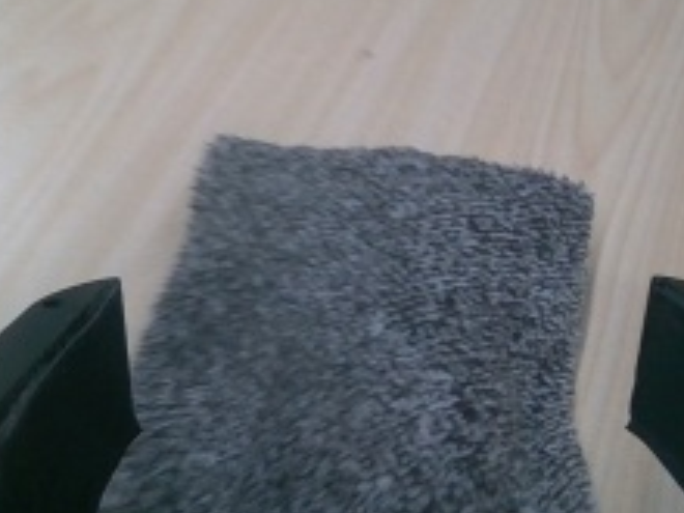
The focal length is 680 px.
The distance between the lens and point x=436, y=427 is 15 centimetres.
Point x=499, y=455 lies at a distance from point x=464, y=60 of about 14 centimetres.
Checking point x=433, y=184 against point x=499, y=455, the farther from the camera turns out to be point x=433, y=184.
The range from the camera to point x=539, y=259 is 18 centimetres.
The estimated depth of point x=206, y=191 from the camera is 20 centimetres.
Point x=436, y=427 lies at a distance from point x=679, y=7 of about 19 centimetres.
